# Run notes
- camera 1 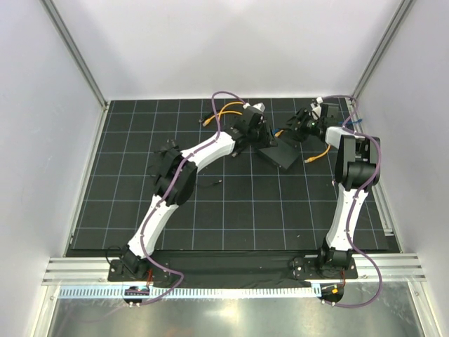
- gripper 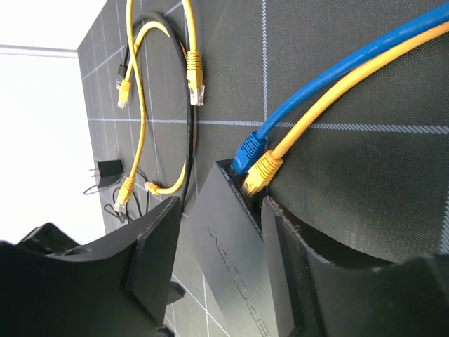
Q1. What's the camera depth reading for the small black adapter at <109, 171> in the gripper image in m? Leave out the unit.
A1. 0.513

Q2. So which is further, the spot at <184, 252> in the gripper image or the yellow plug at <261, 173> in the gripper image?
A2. spot at <184, 252> in the gripper image

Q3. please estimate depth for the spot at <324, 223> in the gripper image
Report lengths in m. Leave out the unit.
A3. 0.157

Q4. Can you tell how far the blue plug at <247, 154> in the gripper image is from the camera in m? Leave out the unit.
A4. 0.180

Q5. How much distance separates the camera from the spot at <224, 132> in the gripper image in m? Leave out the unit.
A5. 0.224

